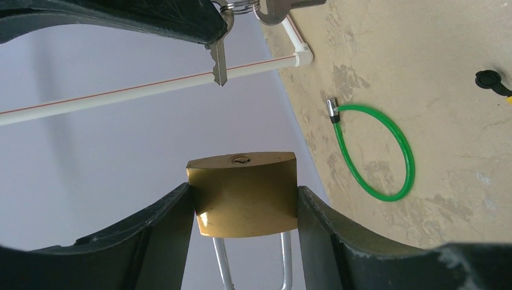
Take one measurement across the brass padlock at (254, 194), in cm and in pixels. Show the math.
Physical size: about 5.3 cm
Endpoints: (194, 199), (296, 191)
Apparent size = sqrt((296 - 194)^2 + (199 - 191)^2) = 102 px
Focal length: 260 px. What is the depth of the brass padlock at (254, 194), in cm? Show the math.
Depth = focal length * physical size / apparent size = 260 * 5.3 / 102 = 13.5 cm
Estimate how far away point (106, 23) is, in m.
0.119
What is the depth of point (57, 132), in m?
0.685
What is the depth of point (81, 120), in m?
0.706
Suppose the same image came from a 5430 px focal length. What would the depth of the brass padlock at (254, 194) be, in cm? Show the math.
Depth = focal length * physical size / apparent size = 5430 * 5.3 / 102 = 282.1 cm
